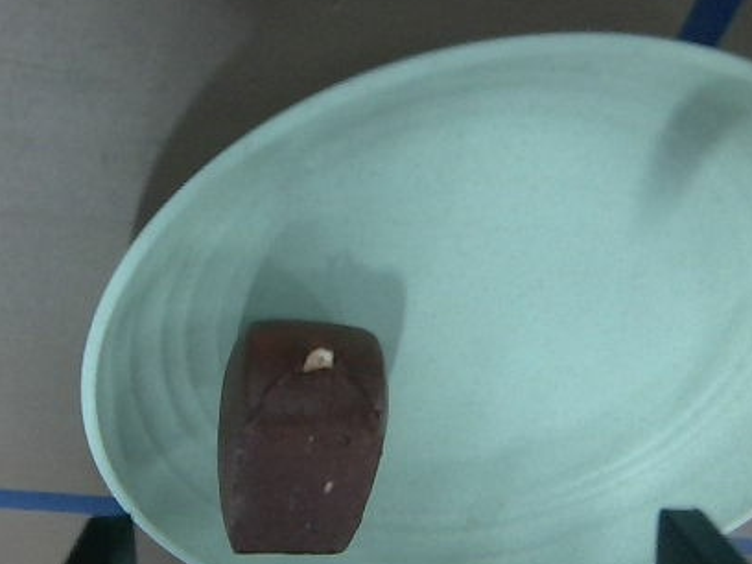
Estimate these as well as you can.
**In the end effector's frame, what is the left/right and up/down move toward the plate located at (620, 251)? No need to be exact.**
It's 6 cm right and 5 cm up in the gripper's frame.

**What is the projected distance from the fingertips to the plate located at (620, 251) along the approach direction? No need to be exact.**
That'd be 6 cm.

